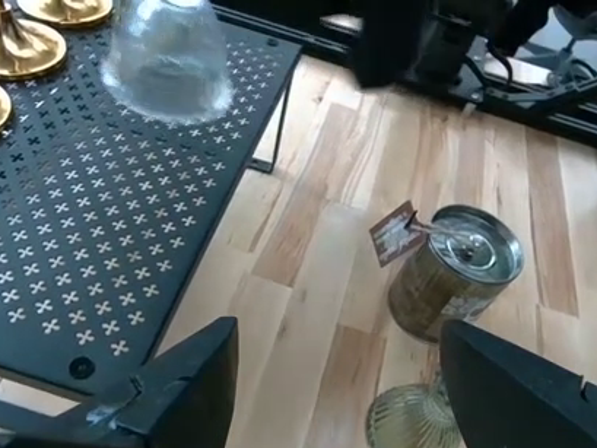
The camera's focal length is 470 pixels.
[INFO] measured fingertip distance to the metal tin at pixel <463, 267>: 25 centimetres.
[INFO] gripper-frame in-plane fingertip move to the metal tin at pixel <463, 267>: 11 centimetres right and 6 centimetres down.
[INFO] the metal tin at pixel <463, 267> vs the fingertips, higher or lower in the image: Higher.
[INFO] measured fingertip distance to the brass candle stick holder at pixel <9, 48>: 31 centimetres.
